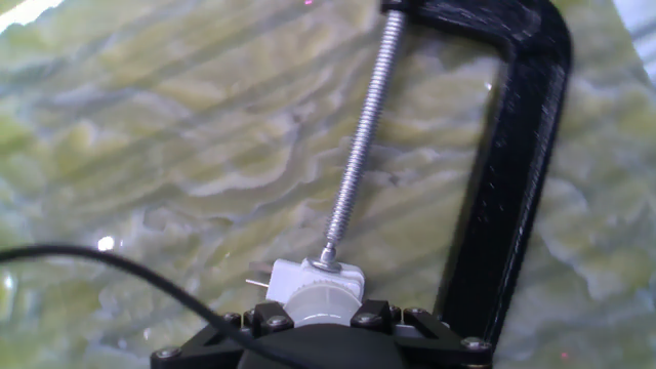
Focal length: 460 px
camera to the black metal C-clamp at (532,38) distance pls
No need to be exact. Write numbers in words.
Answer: thirty centimetres
